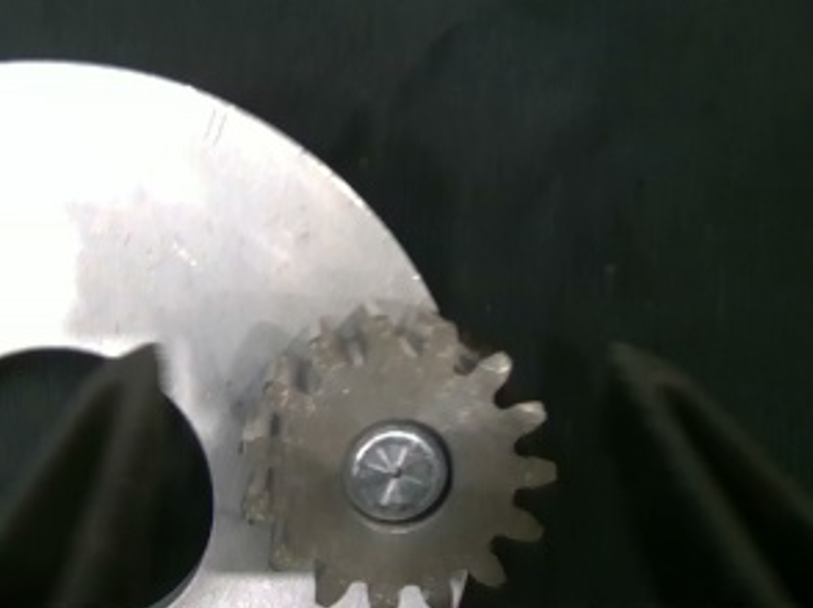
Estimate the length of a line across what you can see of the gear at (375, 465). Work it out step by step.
Physical size: about 3.7 cm
Endpoints: (254, 470), (546, 459)
Apparent size = sqrt((546 - 254)^2 + (470 - 459)^2) = 292 px
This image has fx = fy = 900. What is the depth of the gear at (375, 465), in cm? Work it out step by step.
Distance from the camera = focal length * physical size / apparent size = 900 * 3.7 / 292 = 11.4 cm
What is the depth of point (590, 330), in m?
0.15
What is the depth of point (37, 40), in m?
0.14
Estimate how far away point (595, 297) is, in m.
0.15
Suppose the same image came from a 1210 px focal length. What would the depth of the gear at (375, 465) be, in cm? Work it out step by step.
Distance from the camera = focal length * physical size / apparent size = 1210 * 3.7 / 292 = 15.3 cm
